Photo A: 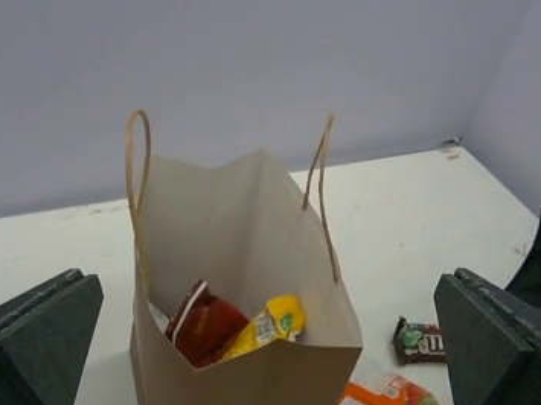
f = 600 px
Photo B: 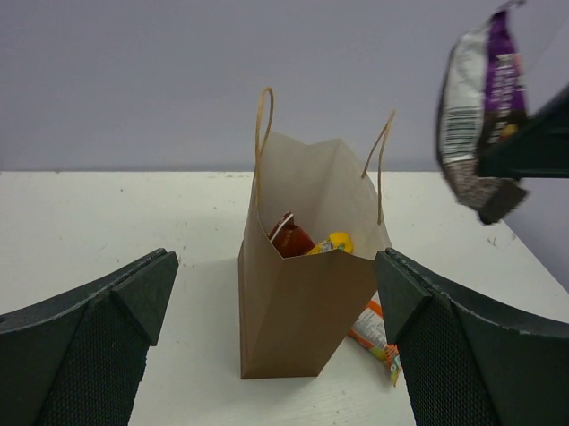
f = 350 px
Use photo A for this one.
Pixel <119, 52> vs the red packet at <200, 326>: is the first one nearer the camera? No
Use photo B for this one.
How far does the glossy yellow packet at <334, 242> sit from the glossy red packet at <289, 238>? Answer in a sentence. A string stretched from the glossy red packet at <289, 238> to the glossy yellow packet at <334, 242> would measure 0.055 m.
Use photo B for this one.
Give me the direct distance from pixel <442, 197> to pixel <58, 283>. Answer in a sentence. The estimated distance from pixel <58, 283> to pixel <442, 197> is 0.852 m.
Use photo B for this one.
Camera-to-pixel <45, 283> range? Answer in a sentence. The camera's distance to pixel <45, 283> comes out to 0.514 m.
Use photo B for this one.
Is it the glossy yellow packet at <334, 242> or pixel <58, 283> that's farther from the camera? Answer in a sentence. Between the glossy yellow packet at <334, 242> and pixel <58, 283>, the greater distance from the camera belongs to pixel <58, 283>.
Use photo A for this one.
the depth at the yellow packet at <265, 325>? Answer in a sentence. The yellow packet at <265, 325> has a depth from the camera of 0.475 m.
